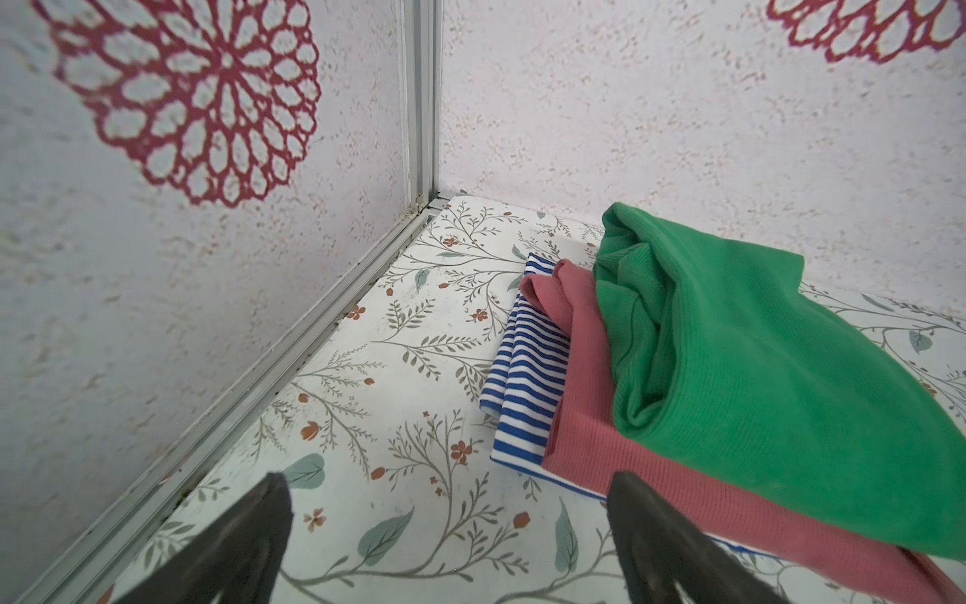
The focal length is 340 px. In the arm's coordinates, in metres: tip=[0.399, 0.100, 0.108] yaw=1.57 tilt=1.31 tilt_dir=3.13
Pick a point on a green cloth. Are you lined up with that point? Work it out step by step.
Green cloth: pixel (759, 393)
Spot straight below the gripper: (450, 583)
Error right in the picture ≈ 0.116 m
Error up in the picture ≈ 0.035 m
Picture right, in the arm's axes = (cos(yaw), sin(yaw)) = (cos(1.57), sin(1.57)) = (0.001, 1.000)
Picture up, in the arm's axes = (-sin(yaw), cos(yaw)) = (-1.000, 0.001)
Move = error right · picture right + error up · picture up = 0.116 · (0.001, 1.000) + 0.035 · (-1.000, 0.001) = (-0.035, 0.116) m
New position = tip + move = (0.399, 0.100) + (-0.035, 0.116) = (0.364, 0.216) m
Length of the move = √((-0.035)² + 0.116²) = 0.121 m
Lined up (within 0.02 m)? 0.121 ≥ 0.02, so no
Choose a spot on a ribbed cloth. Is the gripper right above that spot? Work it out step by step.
Ribbed cloth: pixel (588, 451)
Spot straight below the gripper: (450, 583)
Error right in the picture ≈ 0.065 m
Error up in the picture ≈ 0.037 m
Picture right, in the arm's axes = (cos(yaw), sin(yaw)) = (cos(1.57), sin(1.57)) = (0.001, 1.000)
Picture up, in the arm's axes = (-sin(yaw), cos(yaw)) = (-1.000, 0.001)
Move = error right · picture right + error up · picture up = 0.065 · (0.001, 1.000) + 0.037 · (-1.000, 0.001) = (-0.037, 0.065) m
New position = tip + move = (0.399, 0.100) + (-0.037, 0.065) = (0.362, 0.165) m
Length of the move = √((-0.037)² + 0.065²) = 0.075 m
Lined up (within 0.02 m)? 0.075 ≥ 0.02, so no
